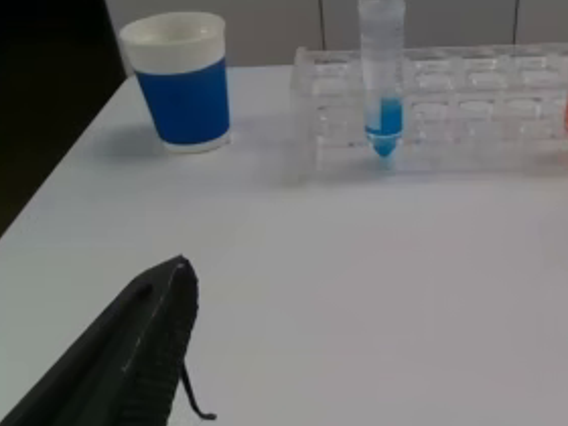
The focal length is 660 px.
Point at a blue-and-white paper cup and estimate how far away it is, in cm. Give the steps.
Location: (173, 88)
Endpoints: (171, 13), (178, 150)
Apparent span = sqrt((178 - 171)**2 + (150 - 13)**2) = 137 px
True span ~ 10.7 cm
Distance = focal length * true span / apparent span = 660 * 10.7 / 137 = 51.5 cm
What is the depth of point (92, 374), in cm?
8.8
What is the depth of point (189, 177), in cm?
49.8
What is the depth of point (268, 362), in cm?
34.6
